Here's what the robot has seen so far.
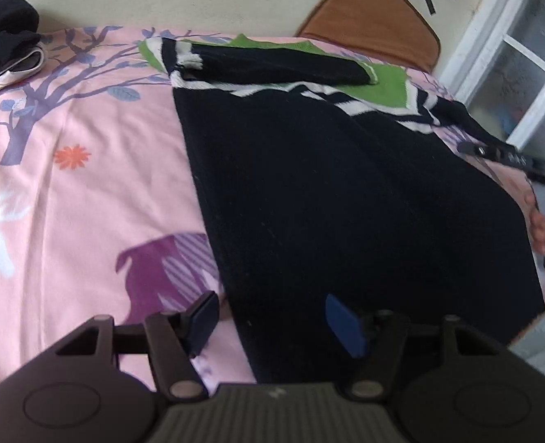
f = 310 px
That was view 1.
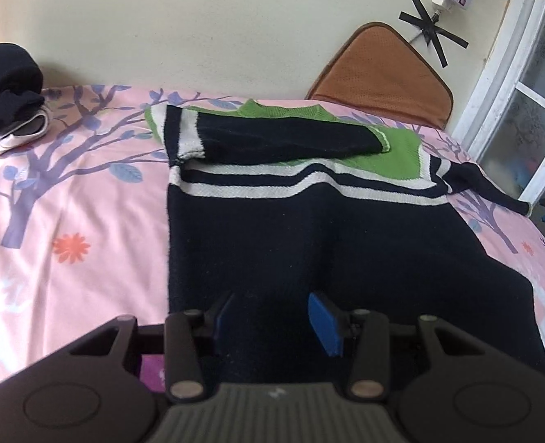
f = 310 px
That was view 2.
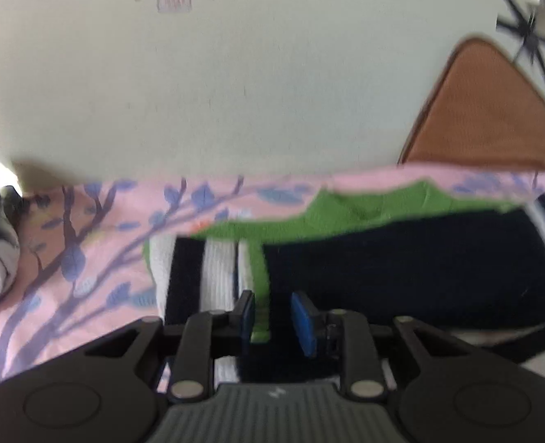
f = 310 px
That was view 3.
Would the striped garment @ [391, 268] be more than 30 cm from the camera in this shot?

no

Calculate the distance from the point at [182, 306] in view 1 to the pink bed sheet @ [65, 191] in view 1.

around 12.0 cm

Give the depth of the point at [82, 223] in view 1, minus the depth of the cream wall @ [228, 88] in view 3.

-13.3 cm

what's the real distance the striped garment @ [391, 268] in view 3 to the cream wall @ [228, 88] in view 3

around 24.0 cm

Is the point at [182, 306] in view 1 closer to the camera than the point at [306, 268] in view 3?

yes

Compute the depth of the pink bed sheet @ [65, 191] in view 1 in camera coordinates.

around 17.7 cm

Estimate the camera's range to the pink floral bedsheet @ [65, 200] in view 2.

around 23.2 cm

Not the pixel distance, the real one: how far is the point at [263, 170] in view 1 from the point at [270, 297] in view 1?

around 10.4 cm

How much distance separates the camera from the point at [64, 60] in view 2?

around 37.0 cm

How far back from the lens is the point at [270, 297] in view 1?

around 15.5 cm

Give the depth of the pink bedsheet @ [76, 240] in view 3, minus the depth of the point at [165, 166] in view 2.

-5.0 cm

